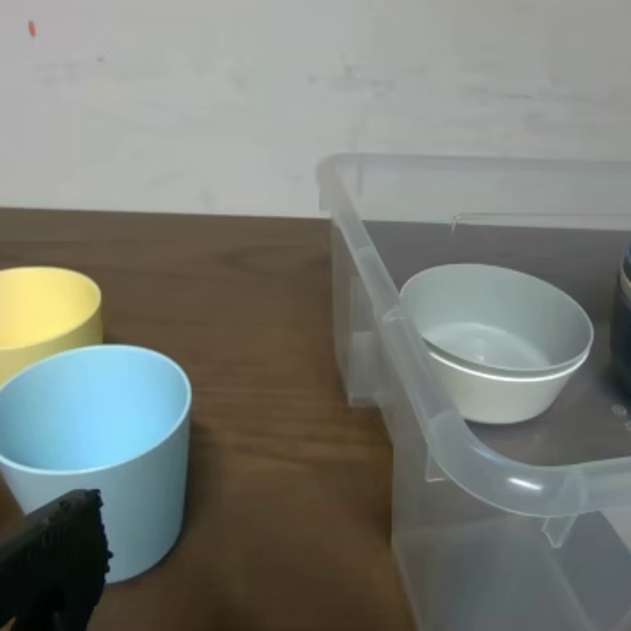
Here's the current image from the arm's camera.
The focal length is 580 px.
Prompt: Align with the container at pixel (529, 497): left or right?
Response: right

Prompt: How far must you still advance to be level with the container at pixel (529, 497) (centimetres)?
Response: about 4.3 centimeters

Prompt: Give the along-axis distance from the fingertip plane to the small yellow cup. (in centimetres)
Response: about 21.0 centimeters

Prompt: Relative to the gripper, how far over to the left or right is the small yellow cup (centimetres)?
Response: 19.3 centimeters left

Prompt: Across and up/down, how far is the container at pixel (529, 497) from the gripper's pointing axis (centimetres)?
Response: 4.3 centimeters right; 3.7 centimeters down

